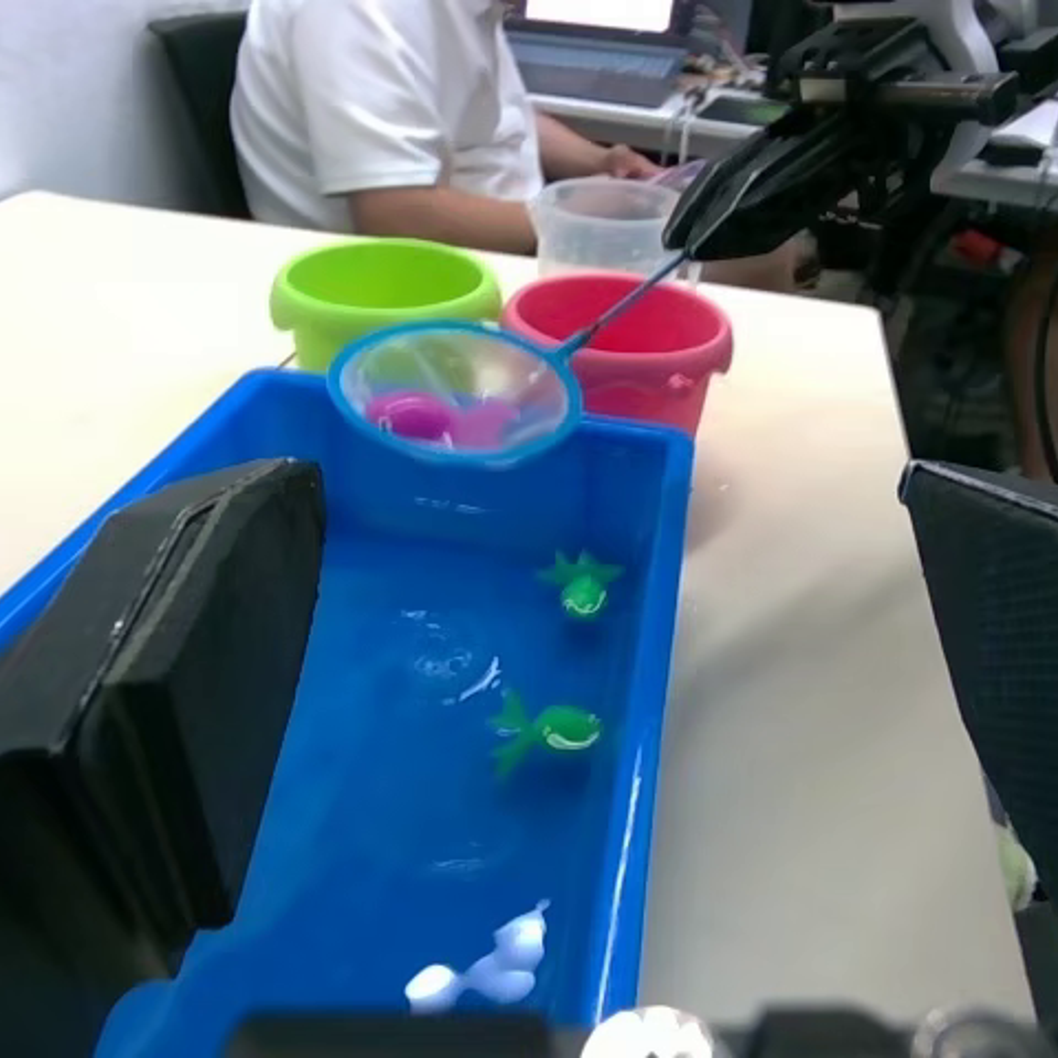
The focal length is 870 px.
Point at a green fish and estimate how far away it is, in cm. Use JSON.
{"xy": [563, 728], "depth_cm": 29.5}
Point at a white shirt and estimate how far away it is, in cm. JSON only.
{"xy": [362, 93], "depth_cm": 87.0}
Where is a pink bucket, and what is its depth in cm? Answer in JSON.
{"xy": [646, 369], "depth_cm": 35.2}
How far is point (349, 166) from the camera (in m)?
0.89
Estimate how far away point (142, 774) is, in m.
0.06
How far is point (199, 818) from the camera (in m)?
0.06
